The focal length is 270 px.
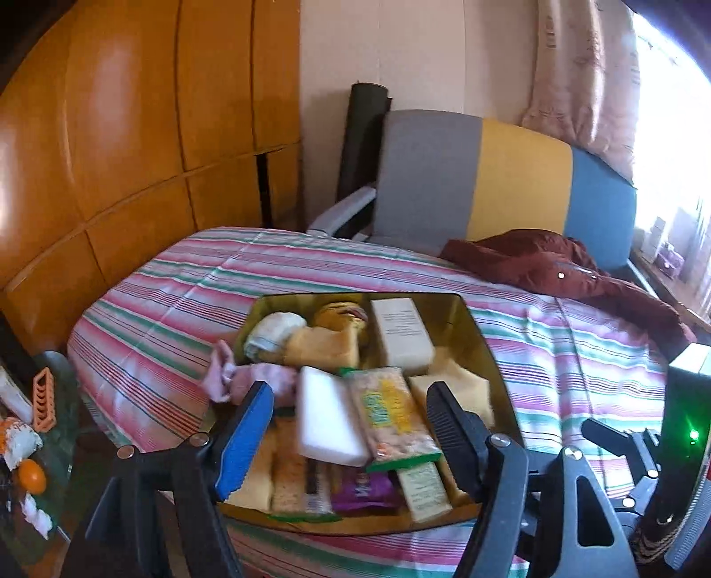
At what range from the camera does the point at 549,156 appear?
680 millimetres

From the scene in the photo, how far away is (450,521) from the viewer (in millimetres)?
144

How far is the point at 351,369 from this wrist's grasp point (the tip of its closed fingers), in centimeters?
13.4

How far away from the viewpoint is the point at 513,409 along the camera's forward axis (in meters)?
0.205

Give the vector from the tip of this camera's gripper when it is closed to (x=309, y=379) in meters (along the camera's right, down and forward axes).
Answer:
(-0.037, 0.028, 0.113)

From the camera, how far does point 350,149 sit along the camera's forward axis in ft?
3.357

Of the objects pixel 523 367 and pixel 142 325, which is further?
pixel 142 325

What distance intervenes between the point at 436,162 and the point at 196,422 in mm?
1039

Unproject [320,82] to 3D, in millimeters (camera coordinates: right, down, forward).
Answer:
(-147, -1157, 1019)

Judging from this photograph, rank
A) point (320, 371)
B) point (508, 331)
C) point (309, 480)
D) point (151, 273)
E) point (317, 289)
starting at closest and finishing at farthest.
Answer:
point (309, 480) → point (320, 371) → point (508, 331) → point (317, 289) → point (151, 273)

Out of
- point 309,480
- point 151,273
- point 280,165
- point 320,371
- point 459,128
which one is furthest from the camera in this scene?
point 280,165

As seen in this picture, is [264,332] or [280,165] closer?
[264,332]

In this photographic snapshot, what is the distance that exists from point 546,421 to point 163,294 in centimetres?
65.1

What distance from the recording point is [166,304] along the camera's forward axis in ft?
1.382

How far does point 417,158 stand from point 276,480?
105.0 cm

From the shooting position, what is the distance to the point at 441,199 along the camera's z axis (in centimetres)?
92.4

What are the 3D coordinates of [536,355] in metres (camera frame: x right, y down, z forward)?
(0.263, 0.062, 0.316)

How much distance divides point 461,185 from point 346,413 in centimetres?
94.4

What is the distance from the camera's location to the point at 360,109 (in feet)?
3.056

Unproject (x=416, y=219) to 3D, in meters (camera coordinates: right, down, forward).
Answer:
(0.261, -0.352, 0.998)

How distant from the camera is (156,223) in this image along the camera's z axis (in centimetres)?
65.4

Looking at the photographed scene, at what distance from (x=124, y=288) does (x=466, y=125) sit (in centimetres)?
117.8

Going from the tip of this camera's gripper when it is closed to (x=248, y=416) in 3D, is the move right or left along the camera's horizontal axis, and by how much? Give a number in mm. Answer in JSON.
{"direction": "left", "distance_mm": 37}

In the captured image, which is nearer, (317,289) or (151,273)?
(317,289)

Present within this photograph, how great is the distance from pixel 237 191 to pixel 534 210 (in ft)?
3.758

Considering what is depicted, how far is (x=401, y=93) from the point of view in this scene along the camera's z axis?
3.095ft

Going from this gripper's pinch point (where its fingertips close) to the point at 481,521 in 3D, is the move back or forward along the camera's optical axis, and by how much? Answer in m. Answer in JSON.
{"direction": "back", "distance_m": 0.085}
